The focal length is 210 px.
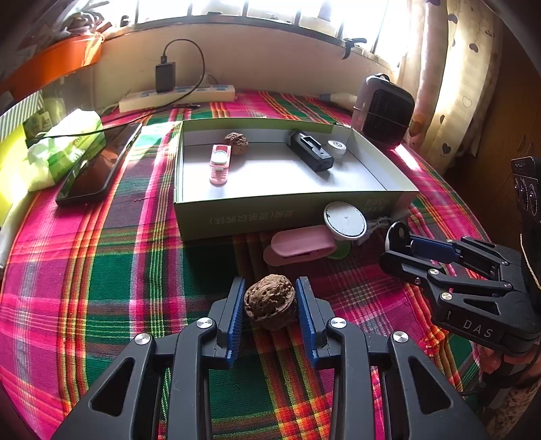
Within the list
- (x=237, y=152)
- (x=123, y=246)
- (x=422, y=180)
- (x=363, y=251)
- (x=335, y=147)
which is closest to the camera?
(x=123, y=246)

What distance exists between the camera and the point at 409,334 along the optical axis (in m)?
0.12

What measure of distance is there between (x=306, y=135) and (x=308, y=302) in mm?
217

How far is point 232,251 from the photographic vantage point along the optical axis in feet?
0.47

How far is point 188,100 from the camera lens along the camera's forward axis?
0.34 m

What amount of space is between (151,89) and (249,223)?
506 millimetres

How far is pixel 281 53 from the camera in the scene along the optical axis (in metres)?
0.40

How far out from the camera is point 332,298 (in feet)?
0.43

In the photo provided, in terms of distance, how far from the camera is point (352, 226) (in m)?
0.14

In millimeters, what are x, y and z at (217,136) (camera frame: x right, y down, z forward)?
(-63, -110, 223)

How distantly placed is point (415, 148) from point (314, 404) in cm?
61.2

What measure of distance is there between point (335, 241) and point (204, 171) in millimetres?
139

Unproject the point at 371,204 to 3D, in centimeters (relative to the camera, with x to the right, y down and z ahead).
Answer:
(9.2, -2.3, 17.2)

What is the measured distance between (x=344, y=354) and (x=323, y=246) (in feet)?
0.25

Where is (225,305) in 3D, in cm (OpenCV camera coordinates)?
(-2.1, 3.5, 9.1)

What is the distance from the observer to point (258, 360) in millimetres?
99

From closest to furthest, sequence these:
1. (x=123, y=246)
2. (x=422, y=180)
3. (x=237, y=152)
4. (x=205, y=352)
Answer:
(x=205, y=352) → (x=123, y=246) → (x=237, y=152) → (x=422, y=180)

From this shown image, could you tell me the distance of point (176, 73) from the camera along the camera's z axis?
36.7 centimetres

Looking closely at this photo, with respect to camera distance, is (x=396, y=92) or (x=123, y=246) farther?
(x=396, y=92)

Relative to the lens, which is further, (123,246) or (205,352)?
(123,246)

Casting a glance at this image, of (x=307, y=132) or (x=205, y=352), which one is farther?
(x=307, y=132)

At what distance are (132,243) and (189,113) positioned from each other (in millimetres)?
273

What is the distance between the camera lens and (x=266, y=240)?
15.4 centimetres
